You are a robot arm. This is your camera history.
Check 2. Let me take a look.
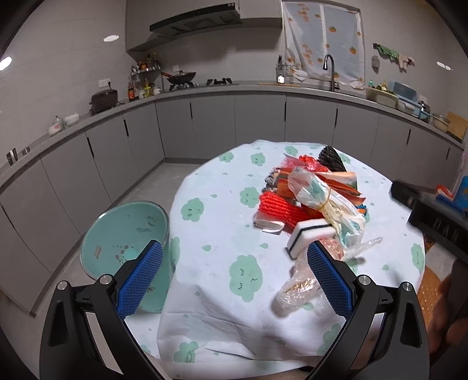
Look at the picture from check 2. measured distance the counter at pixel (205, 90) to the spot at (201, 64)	0.709 m
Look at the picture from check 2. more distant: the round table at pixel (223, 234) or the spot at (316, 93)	the spot at (316, 93)
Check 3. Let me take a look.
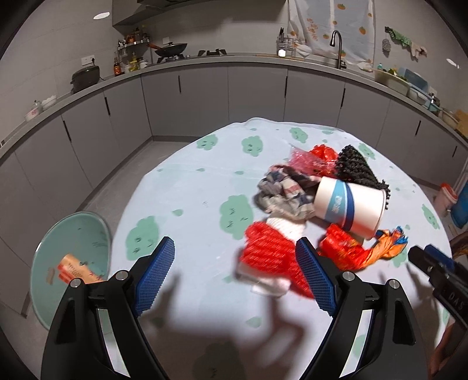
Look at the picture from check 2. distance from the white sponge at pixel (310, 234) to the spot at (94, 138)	1.394 m
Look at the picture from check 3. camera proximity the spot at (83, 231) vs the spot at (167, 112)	the spot at (83, 231)
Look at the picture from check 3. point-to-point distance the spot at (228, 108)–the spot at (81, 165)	1.188 m
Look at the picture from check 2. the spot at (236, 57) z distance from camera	1.572 m
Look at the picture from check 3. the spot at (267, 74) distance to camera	1.054 m
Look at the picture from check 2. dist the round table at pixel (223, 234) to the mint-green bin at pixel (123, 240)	0.306 m
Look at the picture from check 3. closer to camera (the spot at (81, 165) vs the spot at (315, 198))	the spot at (315, 198)
